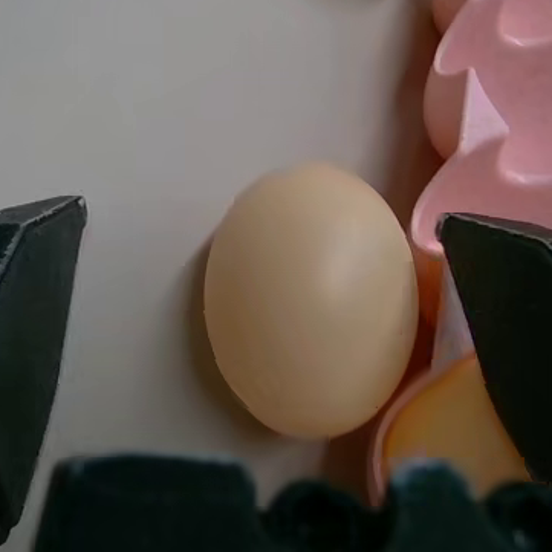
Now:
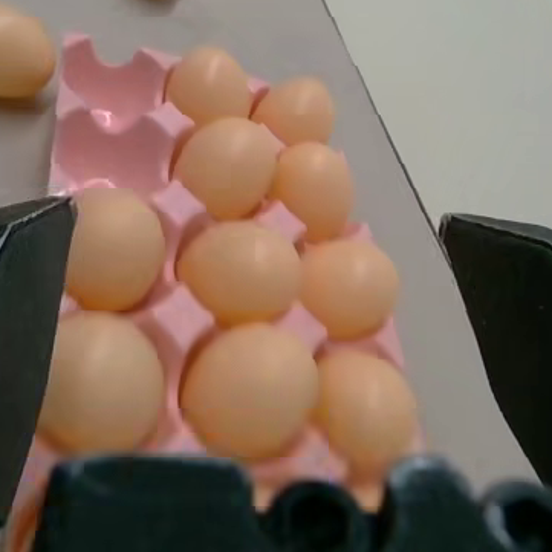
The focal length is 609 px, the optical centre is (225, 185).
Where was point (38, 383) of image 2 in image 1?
on the gripper
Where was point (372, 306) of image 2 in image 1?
out of view
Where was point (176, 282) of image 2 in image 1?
out of view
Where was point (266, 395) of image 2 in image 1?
out of view
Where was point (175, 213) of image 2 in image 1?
out of view
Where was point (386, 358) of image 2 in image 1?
out of view
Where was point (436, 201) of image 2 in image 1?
out of view
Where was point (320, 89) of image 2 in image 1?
out of view
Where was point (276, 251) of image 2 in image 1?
out of view
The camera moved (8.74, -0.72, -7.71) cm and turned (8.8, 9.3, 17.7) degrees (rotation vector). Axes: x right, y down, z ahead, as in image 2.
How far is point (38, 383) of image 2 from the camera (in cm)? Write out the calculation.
Match in image 1: it moves with the camera, so can't triangulate
Depth by eye ≈ 8.3 cm
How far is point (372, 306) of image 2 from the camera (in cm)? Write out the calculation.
Match in image 1: out of view, so can't triangulate
Depth by eye ≈ 23.3 cm
